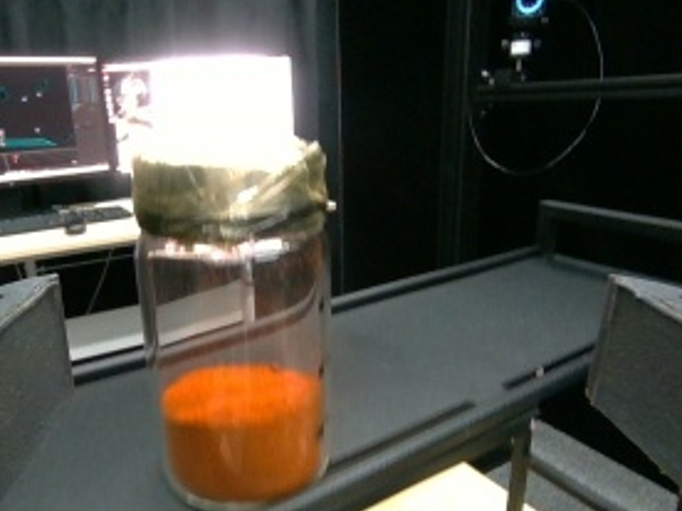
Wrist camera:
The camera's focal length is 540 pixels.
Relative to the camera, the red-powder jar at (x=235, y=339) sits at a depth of thirteen centimetres.
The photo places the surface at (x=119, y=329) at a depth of one hundred thirty-nine centimetres.
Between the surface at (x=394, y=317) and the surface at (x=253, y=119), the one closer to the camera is the surface at (x=394, y=317).
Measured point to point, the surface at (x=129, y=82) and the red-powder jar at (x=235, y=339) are one hundred sixty-four centimetres apart.
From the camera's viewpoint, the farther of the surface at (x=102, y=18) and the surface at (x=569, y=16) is the surface at (x=102, y=18).
